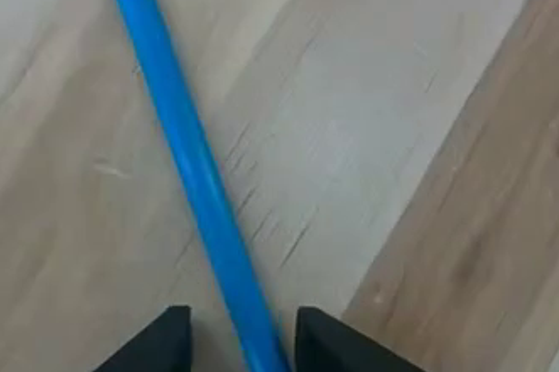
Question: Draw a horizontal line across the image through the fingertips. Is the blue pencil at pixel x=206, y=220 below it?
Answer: No.

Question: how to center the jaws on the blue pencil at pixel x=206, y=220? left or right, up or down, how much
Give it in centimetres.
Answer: The move is 0.9 cm to the left and 2.2 cm up.

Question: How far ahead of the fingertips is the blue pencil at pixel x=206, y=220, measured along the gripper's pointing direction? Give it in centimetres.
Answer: Approx. 0.5 cm.

